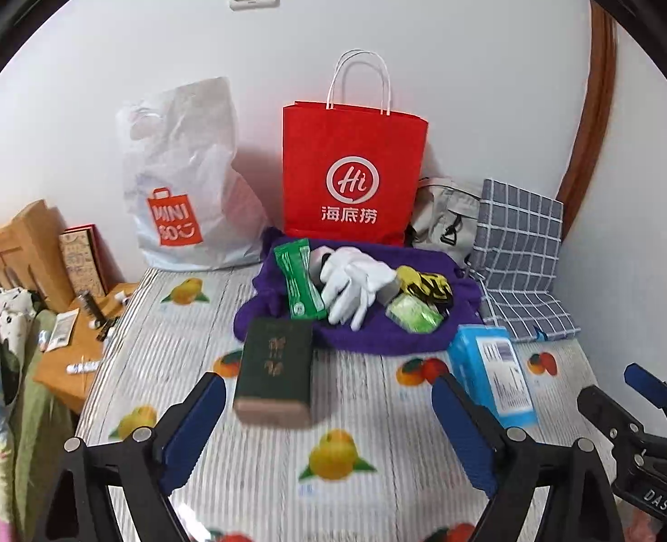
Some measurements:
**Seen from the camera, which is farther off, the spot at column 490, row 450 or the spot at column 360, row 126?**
the spot at column 360, row 126

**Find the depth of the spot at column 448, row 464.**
25.3 cm

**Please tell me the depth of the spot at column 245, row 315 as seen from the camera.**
35.4 cm

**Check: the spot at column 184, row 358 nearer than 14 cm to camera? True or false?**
false

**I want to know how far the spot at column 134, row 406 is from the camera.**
26.2 cm

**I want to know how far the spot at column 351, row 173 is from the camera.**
43.3 cm

